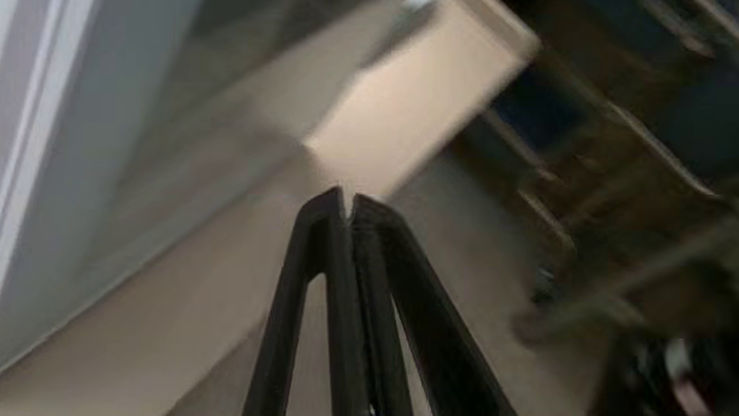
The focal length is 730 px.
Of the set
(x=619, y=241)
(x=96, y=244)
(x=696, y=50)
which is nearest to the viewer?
(x=96, y=244)

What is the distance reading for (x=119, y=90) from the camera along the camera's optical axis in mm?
259

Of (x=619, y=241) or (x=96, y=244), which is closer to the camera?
(x=96, y=244)

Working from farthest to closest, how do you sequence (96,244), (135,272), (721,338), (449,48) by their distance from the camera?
(449,48)
(721,338)
(135,272)
(96,244)

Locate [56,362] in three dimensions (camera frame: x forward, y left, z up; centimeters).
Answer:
(44.7, 20.1, -9.9)

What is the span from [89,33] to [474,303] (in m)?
1.95

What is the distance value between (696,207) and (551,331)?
50.4 centimetres

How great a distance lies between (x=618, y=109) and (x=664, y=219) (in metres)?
0.34

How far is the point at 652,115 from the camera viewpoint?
6.266 feet

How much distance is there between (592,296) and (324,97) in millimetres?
1648

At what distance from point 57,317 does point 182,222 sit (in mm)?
118

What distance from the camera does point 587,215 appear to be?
7.299 ft

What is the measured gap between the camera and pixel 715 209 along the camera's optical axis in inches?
77.00

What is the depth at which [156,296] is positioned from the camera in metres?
0.52

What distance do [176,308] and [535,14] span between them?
1.73m

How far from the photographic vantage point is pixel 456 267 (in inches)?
84.74

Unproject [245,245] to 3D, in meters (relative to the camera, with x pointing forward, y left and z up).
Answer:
(0.589, 0.101, -0.031)

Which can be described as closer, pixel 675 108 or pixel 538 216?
pixel 675 108

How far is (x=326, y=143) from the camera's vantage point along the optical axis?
71.9cm

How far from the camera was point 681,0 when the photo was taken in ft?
6.01

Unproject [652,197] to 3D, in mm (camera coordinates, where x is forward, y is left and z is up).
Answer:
(2113, -770, 25)

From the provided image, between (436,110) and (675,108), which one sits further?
(675,108)

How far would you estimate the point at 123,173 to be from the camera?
0.33 meters
